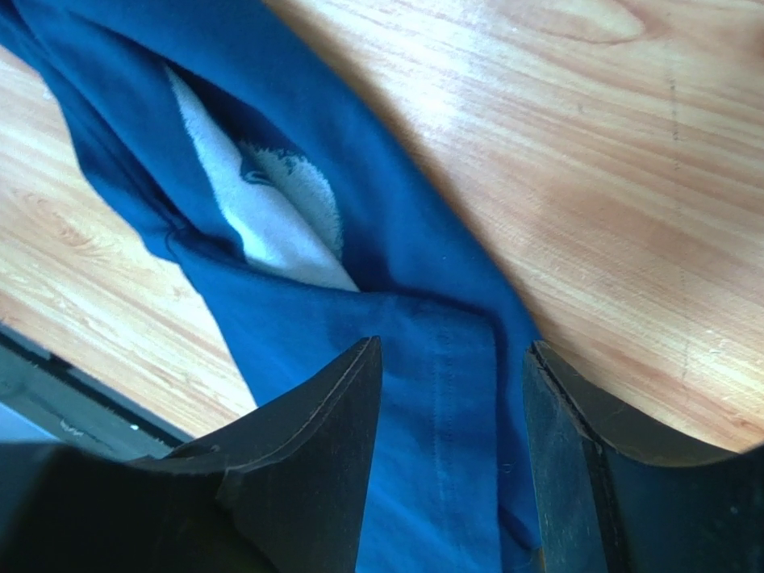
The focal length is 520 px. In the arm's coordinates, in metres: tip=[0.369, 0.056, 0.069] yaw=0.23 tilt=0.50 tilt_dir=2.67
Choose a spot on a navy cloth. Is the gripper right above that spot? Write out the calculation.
Navy cloth: pixel (112, 49)
Going straight down, the gripper lands at: (508, 259)
Error right in the image ≈ -0.145 m
Error up in the image ≈ 0.070 m
Image right, in the arm's axes = (cos(yaw), sin(yaw)) = (cos(0.23), sin(0.23)) = (0.974, 0.228)
Image up, in the arm's axes = (-sin(yaw), cos(yaw)) = (-0.228, 0.974)
Move = error right × image right + error up × image up = -0.145 × (0.974, 0.228) + 0.070 × (-0.228, 0.974) = (-0.157, 0.035) m
Target = tip + move = (0.369, 0.056) + (-0.157, 0.035) = (0.212, 0.091) m
Length of the move = √((-0.157)² + 0.035²) = 0.161 m
Lined up (within 0.02 m)? 0.161 ≥ 0.02, so no
